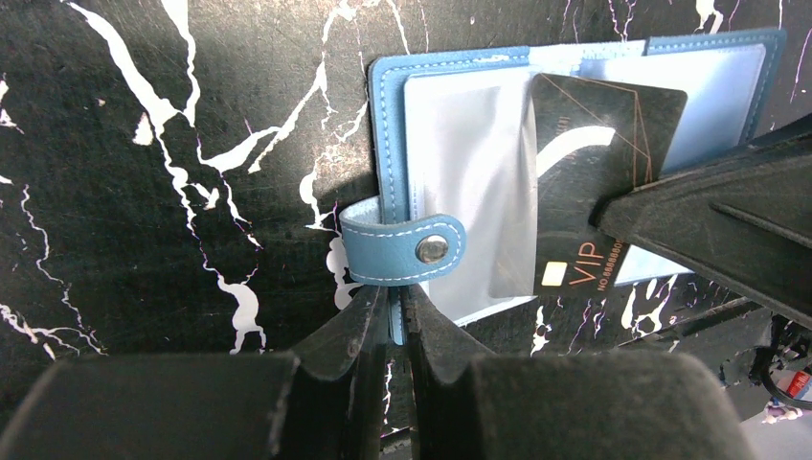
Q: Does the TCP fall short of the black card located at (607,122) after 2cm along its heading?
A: Yep
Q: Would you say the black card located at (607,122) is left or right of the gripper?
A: right
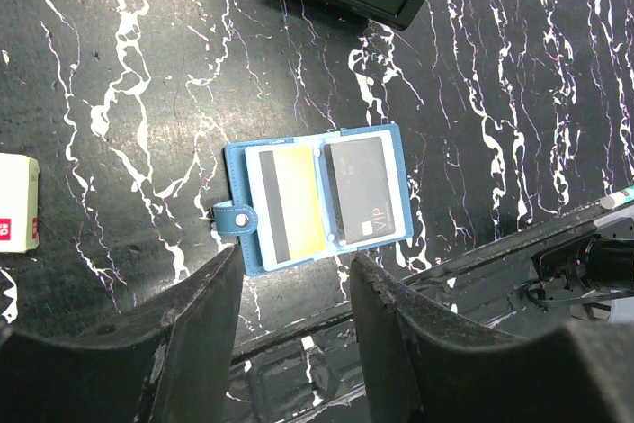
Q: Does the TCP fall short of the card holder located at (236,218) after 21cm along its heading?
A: Nope
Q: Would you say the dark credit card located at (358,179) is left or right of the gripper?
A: right
